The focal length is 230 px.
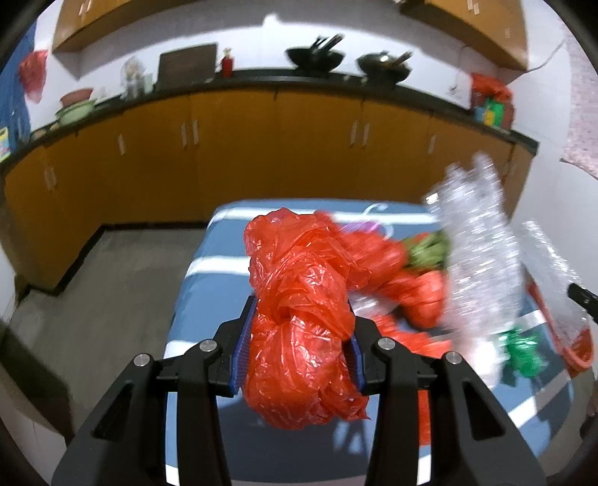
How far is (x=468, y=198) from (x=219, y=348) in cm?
23.8

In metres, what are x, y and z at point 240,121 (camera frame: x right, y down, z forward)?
(-0.247, -0.522, 0.868)

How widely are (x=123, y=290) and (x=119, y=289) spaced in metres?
0.03

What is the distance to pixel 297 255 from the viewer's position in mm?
116

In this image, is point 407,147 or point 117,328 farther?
point 407,147

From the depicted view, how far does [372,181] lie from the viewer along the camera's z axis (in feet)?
3.58

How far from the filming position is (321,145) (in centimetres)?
96.7

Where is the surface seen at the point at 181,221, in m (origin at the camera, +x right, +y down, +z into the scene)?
(-0.639, -0.120, 1.140)

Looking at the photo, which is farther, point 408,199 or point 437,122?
point 408,199

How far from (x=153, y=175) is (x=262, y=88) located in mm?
676

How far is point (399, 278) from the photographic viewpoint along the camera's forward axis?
0.19 meters

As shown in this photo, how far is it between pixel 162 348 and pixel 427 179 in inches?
58.48

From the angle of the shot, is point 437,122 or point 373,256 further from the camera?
point 437,122

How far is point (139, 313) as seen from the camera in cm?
76.9

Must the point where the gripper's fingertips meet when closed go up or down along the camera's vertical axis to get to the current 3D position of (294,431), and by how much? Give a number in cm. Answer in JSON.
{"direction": "down", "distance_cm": 12.1}

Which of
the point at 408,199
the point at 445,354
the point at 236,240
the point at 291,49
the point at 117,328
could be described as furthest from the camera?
the point at 408,199

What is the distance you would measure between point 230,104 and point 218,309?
2.944ft

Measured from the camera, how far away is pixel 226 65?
1034mm

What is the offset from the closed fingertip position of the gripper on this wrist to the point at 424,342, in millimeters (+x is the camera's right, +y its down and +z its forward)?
(106, 48, 29)

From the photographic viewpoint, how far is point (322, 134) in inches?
36.78

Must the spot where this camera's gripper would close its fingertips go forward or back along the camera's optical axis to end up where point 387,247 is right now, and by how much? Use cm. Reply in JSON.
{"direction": "forward", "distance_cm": 6.9}

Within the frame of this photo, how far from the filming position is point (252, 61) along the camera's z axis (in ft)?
3.60

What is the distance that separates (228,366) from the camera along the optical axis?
0.07m

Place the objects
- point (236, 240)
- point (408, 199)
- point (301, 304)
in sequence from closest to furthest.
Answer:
1. point (301, 304)
2. point (236, 240)
3. point (408, 199)

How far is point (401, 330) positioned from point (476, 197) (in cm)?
16.2

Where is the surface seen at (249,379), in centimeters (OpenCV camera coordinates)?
(-2.0, 5.5, 8.0)

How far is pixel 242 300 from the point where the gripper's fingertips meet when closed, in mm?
142
